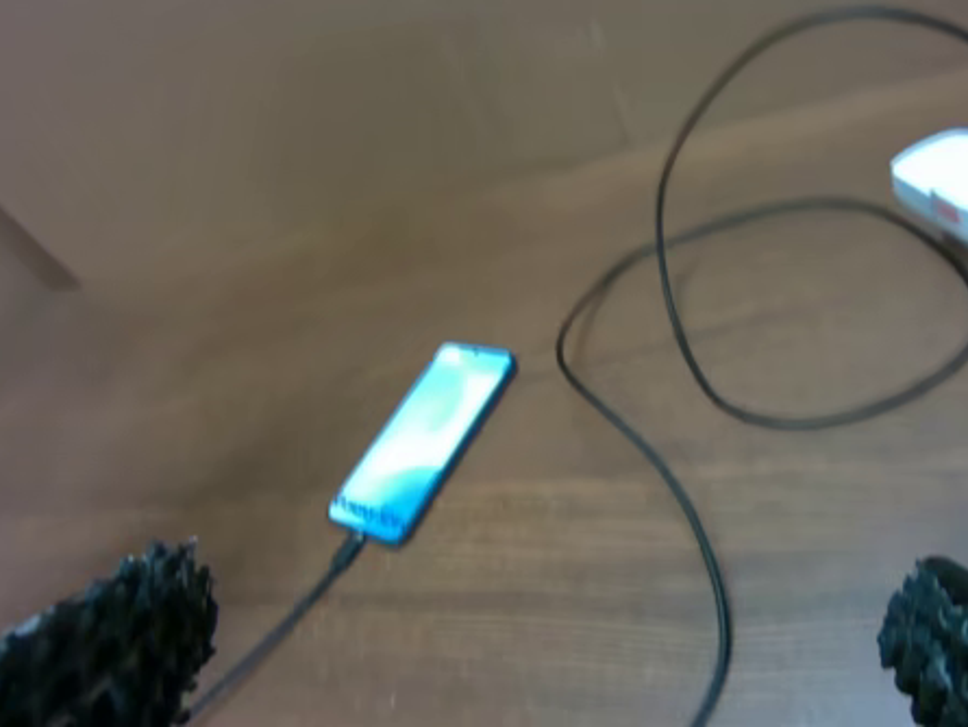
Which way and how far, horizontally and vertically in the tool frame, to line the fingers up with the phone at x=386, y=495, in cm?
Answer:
Shift 12.1 cm to the left and 22.2 cm down.
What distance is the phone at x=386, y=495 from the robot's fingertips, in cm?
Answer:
39.9 cm in a straight line.
